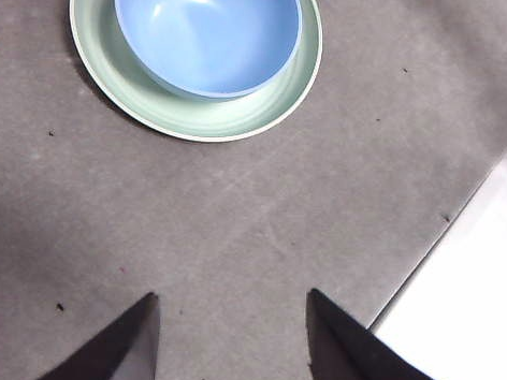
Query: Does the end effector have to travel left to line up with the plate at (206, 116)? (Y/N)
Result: Y.
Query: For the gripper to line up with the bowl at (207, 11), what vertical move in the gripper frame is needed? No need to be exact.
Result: Shift 7 cm up to line up.
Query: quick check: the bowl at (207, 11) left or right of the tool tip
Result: The bowl at (207, 11)? left.
